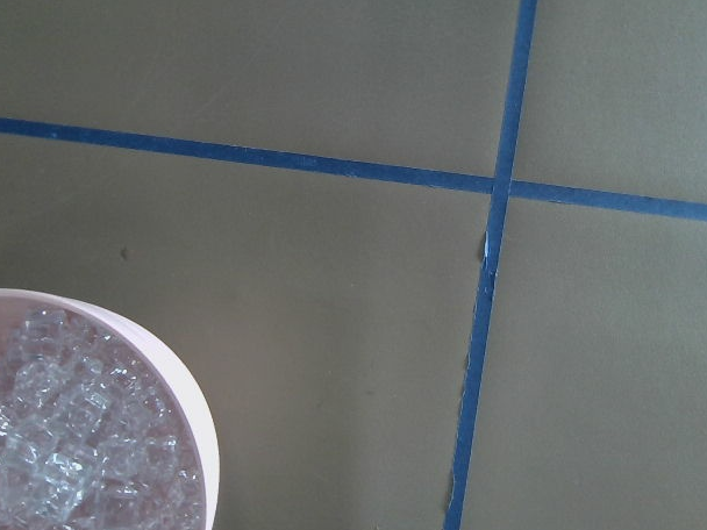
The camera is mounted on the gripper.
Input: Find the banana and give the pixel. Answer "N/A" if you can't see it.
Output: N/A
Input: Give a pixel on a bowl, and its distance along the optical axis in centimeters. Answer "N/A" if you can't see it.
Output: (x=207, y=456), 26.6 centimetres
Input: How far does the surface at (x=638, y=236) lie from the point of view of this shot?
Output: It's 32.7 centimetres away.
